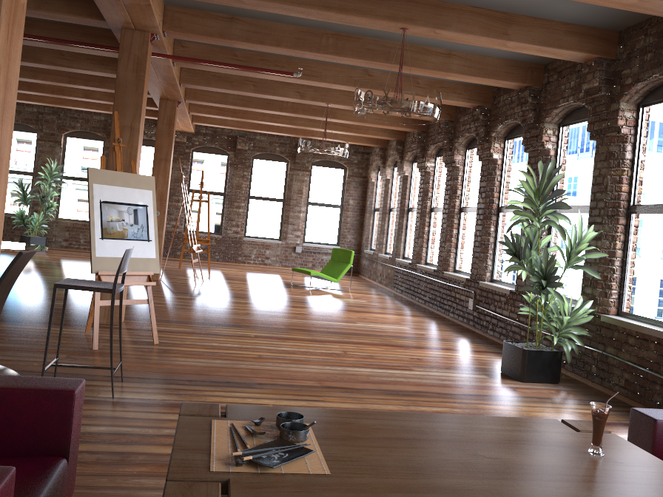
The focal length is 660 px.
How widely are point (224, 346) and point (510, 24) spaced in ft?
13.3

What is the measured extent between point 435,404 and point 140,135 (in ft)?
13.7

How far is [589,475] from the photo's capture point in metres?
2.18

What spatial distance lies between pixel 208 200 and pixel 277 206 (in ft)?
8.34

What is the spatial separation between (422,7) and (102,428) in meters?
4.30

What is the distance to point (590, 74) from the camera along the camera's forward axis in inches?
246

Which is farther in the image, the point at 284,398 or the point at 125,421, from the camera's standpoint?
the point at 284,398

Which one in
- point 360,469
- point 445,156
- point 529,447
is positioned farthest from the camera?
point 445,156

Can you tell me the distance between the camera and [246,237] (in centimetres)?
1641

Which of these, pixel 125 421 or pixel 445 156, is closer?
pixel 125 421

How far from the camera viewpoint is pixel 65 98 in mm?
13595

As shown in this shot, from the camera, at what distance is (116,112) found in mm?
6229

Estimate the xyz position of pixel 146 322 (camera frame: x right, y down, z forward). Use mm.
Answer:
(-2028, 803, 7282)

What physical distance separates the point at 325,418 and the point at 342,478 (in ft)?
1.90

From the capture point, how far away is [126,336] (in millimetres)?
6396

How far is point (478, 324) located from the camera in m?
8.96

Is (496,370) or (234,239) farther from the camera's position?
(234,239)

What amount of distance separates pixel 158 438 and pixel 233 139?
12938mm

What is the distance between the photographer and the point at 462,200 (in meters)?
10.4

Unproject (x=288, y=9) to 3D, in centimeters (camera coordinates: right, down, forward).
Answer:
(-38, -211, 569)

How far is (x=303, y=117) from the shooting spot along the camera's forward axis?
42.6 feet

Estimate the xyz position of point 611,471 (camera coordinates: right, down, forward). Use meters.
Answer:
(0.95, 0.76, 2.24)

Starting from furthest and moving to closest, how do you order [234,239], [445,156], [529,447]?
[234,239]
[445,156]
[529,447]
